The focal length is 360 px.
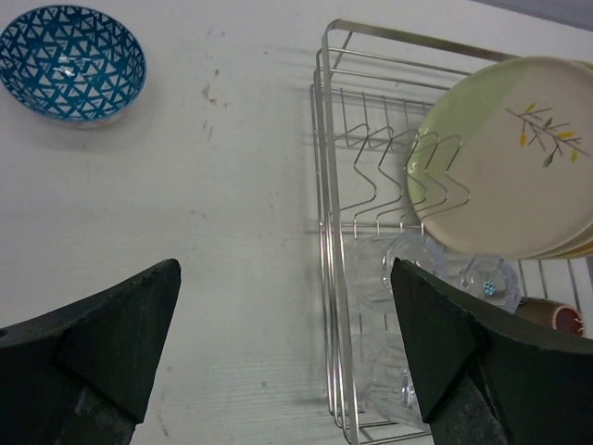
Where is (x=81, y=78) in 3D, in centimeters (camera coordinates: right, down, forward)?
(-22.5, -14.9, 36.3)

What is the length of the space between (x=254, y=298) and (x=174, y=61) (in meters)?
0.28

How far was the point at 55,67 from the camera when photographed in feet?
1.15

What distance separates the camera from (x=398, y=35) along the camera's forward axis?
1.236 ft

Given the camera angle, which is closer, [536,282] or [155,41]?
[155,41]

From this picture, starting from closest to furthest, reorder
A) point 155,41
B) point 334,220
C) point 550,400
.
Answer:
point 550,400, point 334,220, point 155,41

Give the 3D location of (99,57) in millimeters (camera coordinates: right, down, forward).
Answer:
(-207, -171, 365)

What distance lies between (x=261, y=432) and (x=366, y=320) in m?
0.16

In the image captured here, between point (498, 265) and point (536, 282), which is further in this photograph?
point (536, 282)

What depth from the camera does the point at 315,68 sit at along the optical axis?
46.4cm

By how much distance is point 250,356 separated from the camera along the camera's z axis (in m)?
0.36

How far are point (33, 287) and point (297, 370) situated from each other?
26.2cm

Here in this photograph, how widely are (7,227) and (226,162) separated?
0.21 metres

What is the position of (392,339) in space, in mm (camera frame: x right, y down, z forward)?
(87, 110, 347)

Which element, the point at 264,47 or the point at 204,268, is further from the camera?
the point at 264,47

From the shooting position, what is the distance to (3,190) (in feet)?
1.09

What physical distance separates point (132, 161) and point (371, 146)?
0.28 metres

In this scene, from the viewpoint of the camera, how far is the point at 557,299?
508 mm

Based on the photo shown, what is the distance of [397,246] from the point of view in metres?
0.31

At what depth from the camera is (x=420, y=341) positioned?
0.12 metres

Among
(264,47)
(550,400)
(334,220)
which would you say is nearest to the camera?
(550,400)

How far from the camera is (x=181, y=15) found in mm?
425

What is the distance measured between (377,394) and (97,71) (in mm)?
417
